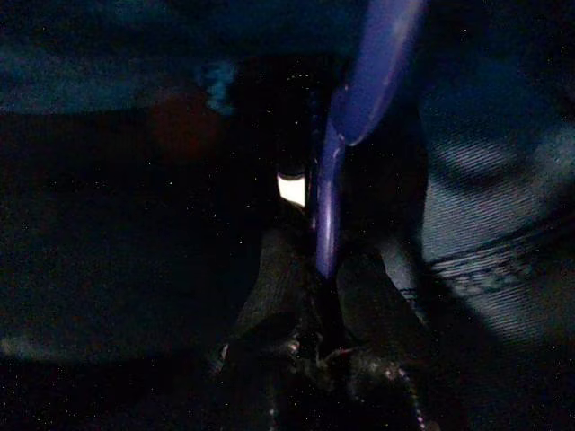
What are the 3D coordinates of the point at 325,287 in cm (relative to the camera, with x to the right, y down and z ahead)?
(0.8, 1.5, 7.5)

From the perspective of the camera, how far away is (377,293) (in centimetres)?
6.8

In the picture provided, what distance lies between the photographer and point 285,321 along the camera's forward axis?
63 millimetres

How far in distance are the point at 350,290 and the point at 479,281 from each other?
0.057 meters

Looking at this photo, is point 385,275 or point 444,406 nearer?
point 444,406

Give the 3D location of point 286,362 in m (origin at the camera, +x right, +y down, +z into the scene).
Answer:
(0.000, 0.023, 0.056)

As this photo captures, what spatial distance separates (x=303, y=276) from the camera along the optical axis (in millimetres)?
74

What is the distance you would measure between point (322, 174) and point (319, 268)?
2.1cm

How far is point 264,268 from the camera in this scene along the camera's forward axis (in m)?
0.076

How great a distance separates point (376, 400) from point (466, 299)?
0.067m

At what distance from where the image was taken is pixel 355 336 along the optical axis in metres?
0.061

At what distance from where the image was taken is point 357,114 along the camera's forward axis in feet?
0.201

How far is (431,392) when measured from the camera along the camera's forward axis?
0.170ft

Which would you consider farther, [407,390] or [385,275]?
[385,275]

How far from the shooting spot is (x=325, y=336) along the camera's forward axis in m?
0.062

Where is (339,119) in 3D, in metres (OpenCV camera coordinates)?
(0.009, -0.017, 0.066)

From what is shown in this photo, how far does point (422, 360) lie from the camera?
0.056 m

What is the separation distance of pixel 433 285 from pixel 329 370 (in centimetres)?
5.2

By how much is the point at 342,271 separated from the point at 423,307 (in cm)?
3.5

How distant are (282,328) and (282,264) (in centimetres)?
1.7
